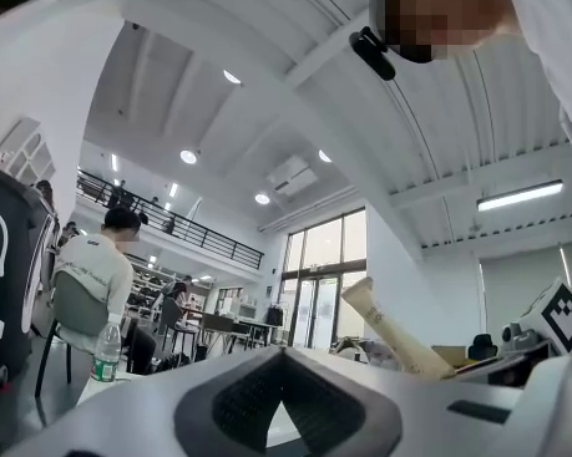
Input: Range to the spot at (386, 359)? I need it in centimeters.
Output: It's roughly 254.9 centimeters from the lens.
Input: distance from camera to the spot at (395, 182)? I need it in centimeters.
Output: The depth is 223.7 centimeters.
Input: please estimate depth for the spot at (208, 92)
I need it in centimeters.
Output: Maybe 422.9 centimeters.
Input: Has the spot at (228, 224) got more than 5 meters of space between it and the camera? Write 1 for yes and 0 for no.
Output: 1
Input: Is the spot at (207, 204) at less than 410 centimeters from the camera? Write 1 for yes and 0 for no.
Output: 0
